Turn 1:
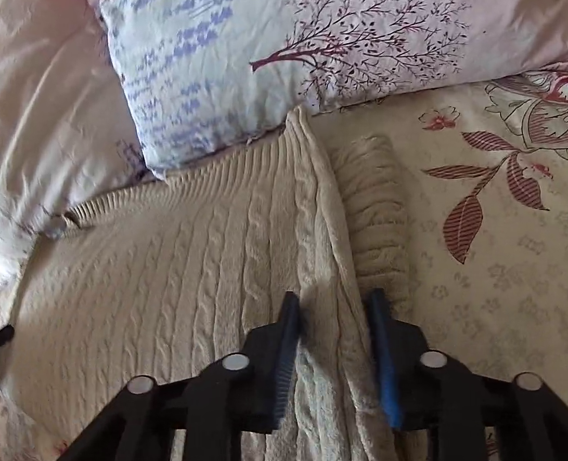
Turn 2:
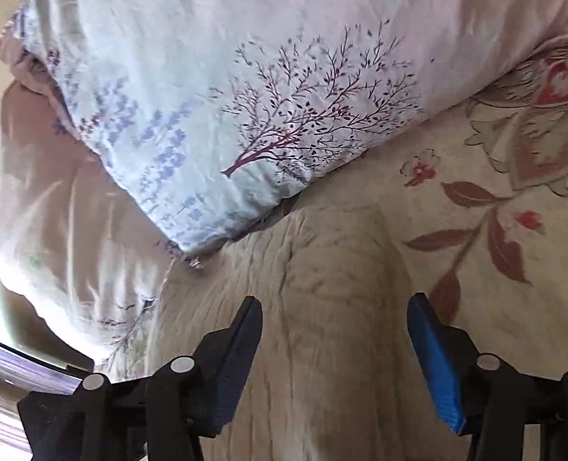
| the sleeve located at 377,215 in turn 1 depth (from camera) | 14 centimeters |
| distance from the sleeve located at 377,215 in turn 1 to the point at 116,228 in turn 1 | 24 centimeters |
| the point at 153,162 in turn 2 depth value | 24 centimeters |
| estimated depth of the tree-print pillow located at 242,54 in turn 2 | 16 centimeters |
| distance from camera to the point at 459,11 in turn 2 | 11 centimeters |
